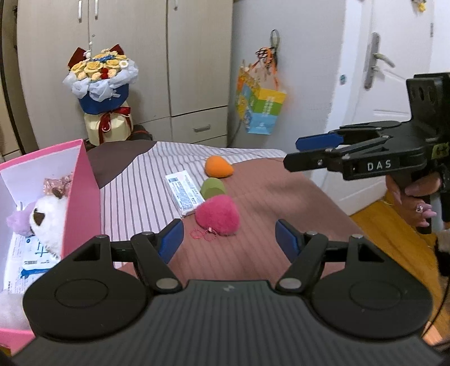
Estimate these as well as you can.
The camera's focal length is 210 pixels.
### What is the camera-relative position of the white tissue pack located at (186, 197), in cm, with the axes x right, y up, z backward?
(-6.1, -3.6, -31.3)

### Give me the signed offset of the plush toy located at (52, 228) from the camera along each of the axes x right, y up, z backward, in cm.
(-20.5, -6.4, -17.6)

